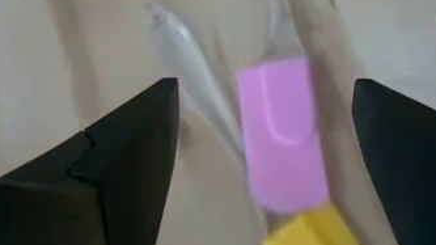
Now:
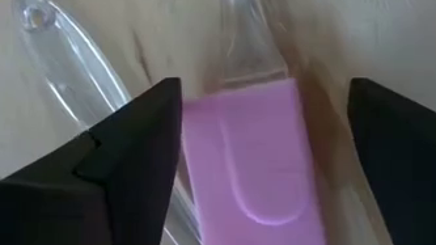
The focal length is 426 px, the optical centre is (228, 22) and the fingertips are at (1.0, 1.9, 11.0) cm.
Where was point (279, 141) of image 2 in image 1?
[296, 92]
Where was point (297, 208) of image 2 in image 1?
[306, 133]
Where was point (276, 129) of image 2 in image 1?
[295, 85]
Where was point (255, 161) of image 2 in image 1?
[282, 104]
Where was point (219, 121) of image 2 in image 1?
[261, 80]
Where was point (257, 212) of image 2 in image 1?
[281, 133]
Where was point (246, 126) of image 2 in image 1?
[277, 83]
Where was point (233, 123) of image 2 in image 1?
[269, 82]
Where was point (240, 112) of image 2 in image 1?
[273, 75]
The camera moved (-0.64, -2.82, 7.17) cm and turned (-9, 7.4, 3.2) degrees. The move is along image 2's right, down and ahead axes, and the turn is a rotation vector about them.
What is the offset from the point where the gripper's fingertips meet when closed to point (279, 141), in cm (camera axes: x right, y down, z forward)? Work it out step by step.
In image 1: (296, 92)
Lens distortion: small
With the camera's turn undone = (296, 92) rotated by (9, -7.4, -3.2) degrees = (242, 22)
Parallax in y = 22 - 141 = -119 px
Pixels from centre = 22 - 22 = 0 px
Depth = (focal length · move down - pixels from centre · move ahead) / parallax = (426 · (-2.82) - 0 · 7.17) / (-119) = (-1201.32 - 0) / (-119) = -1201.32 / (-119) = 10.1 cm
Right of the camera = (x - centre x) · depth / focal length = (279 - 228) · 10.1 / 426 = 1.2 cm
Down from the camera = (y - centre y) · depth / focal length = (141 - 22) · 10.1 / 426 = 2.8 cm
From the fingertips = (right, down, depth) - fingertips = (1.2, 2.8, 10.1) - (1.0, 1.9, 11.0) = (0.2, 0.9, -0.9) cm
Would the fingertips close on that exact spot? yes
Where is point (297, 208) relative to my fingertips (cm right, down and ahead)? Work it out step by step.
In image 1: (306, 133)
Lens distortion: small
With the camera's turn undone = (306, 133) rotated by (9, -7.4, -3.2) degrees = (253, 60)
Parallax in y = 60 - 208 = -148 px
Pixels from centre = 60 - 22 = 38 px
Depth = (focal length · move down - pixels from centre · move ahead) / parallax = (426 · (-2.82) - 38 · 7.17) / (-148) = (-1201.32 - 272.46) / (-148) = -1473.78 / (-148) = 10.0 cm
Right of the camera = (x - centre x) · depth / focal length = (297 - 228) · 10.0 / 426 = 1.6 cm
Down from the camera = (y - centre y) · depth / focal length = (208 - 22) · 10.0 / 426 = 4.4 cm
From the fingertips = (right, down, depth) - fingertips = (1.6, 4.4, 10.0) - (1.0, 1.9, 11.0) = (0.6, 2.5, -1.0) cm
Would the fingertips close on that exact spot? no
